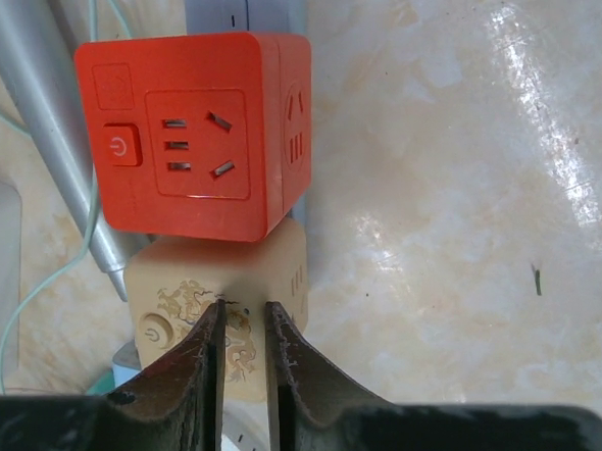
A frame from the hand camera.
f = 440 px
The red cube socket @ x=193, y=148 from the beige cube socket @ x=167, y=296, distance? About 5.5 centimeters apart.
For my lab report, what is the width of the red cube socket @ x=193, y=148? I'd estimate 7.5 centimeters.
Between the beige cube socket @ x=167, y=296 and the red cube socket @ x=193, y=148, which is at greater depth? It's the beige cube socket.
